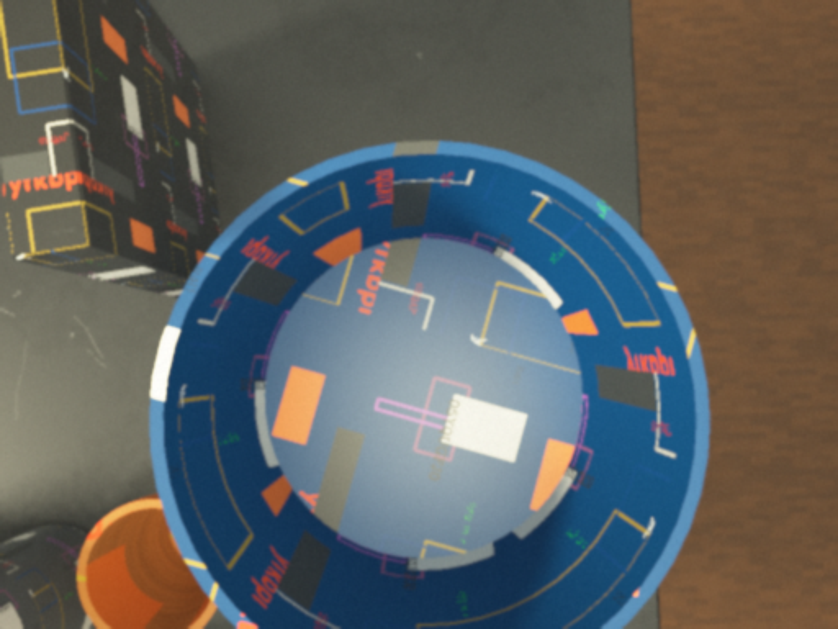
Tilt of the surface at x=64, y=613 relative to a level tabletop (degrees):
90
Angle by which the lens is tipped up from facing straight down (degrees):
3
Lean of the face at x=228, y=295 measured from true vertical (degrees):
4
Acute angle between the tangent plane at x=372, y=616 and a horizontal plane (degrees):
84
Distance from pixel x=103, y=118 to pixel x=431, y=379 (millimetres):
174
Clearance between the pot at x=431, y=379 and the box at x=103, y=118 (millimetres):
15
